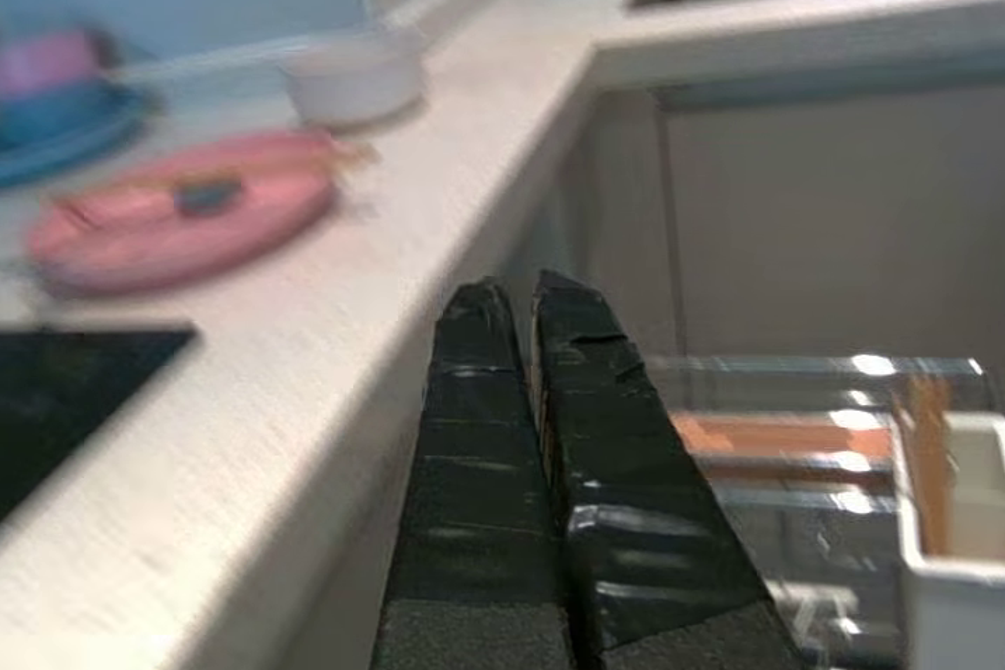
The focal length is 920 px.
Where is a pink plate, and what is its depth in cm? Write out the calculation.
Pixel: (115, 245)
Edges: (33, 267), (327, 169)
Span in the image = √((327 - 33)² + (267 - 169)²) = 310 px
Physical span ≈ 17.4 cm
Distance from the camera = focal length × physical span / span in the image = 920 × 17.4 / 310 = 51.6 cm
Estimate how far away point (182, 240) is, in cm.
50.3
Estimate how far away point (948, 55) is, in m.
0.687
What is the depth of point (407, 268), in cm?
44.5
